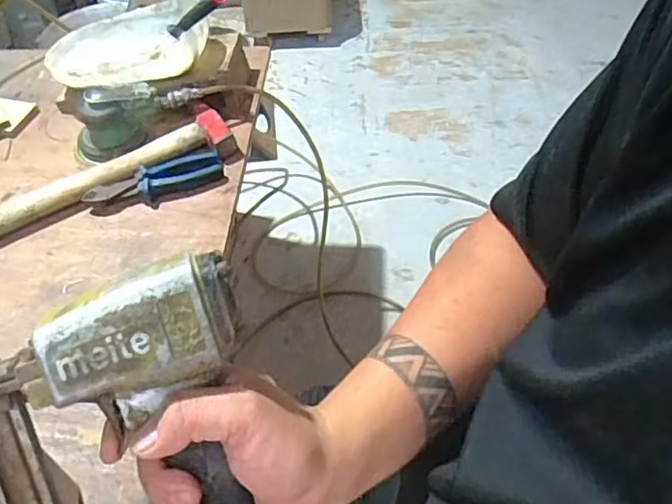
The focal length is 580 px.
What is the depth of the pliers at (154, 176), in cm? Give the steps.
Edge pixels: (85, 202), (219, 157)
Real span across the line of sight ≈ 18.5 cm
Span in pixels = √((219 − 85)² + (202 − 157)²) = 141 px
Depth = focal length × real span ÷ span in pixels = 580 × 18.5 ÷ 141 = 76.1 cm
